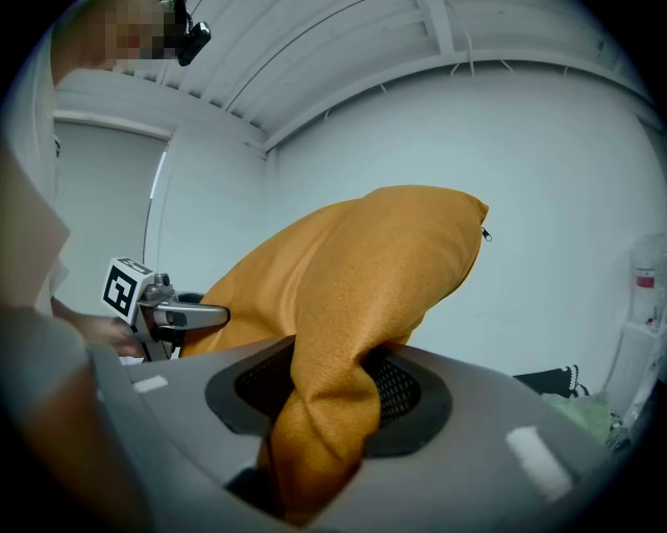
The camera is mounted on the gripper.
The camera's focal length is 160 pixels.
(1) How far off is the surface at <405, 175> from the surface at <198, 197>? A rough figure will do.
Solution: roughly 158 centimetres
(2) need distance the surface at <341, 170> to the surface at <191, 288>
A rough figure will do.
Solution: roughly 148 centimetres
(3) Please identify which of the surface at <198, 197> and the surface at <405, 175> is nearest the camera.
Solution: the surface at <405, 175>
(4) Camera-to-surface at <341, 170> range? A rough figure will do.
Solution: roughly 113 centimetres
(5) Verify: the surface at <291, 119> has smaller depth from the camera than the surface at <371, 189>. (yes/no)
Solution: no
